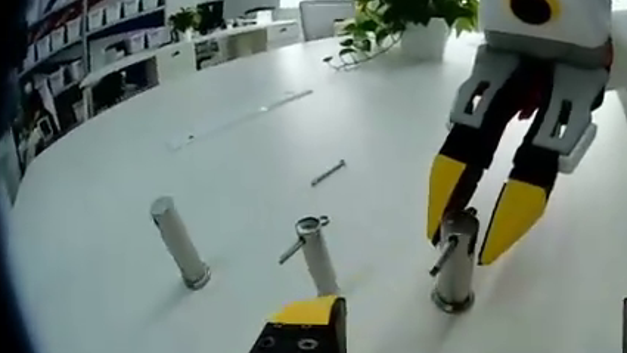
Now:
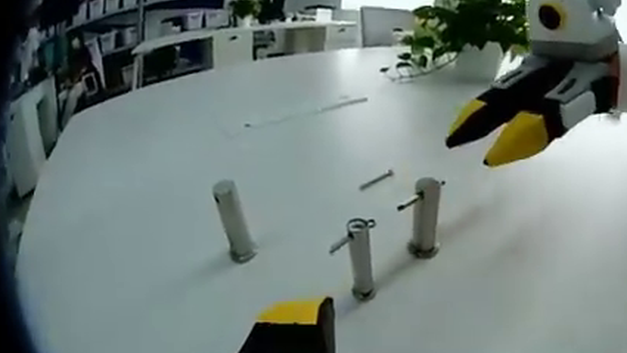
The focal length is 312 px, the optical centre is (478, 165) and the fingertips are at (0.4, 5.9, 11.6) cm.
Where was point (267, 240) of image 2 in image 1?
[220, 258]
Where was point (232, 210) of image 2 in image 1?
[174, 231]
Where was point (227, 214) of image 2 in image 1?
[171, 237]
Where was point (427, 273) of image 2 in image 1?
[391, 271]
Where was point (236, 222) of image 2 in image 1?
[181, 244]
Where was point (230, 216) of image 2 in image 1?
[174, 238]
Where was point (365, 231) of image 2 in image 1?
[316, 230]
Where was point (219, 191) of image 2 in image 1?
[156, 211]
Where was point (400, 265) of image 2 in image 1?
[363, 264]
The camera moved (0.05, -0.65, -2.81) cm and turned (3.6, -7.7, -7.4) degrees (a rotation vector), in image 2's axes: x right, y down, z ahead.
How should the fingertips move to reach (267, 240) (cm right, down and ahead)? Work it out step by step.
Same point in image 1: (220, 258)
Lens distortion: too large to triangulate
Estimated depth: about 21.8 cm
Right of the camera: about -18.1 cm
Down from the camera: about 6.4 cm
Offset = (right, down, depth) - fingertips = (-18.1, 6.4, 21.8) - (0.4, 5.9, 11.6) = (-18.5, 0.5, 10.2) cm
Between the fingers? no
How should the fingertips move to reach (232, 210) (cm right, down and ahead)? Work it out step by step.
Same point in image 1: (174, 231)
Lens distortion: too large to triangulate
Estimated depth: about 17.3 cm
Right of the camera: about -17.9 cm
Down from the camera: about 3.3 cm
Offset = (right, down, depth) - fingertips = (-17.9, 3.3, 17.3) - (0.4, 5.9, 11.6) = (-18.3, -2.6, 5.7) cm
Between the fingers? no
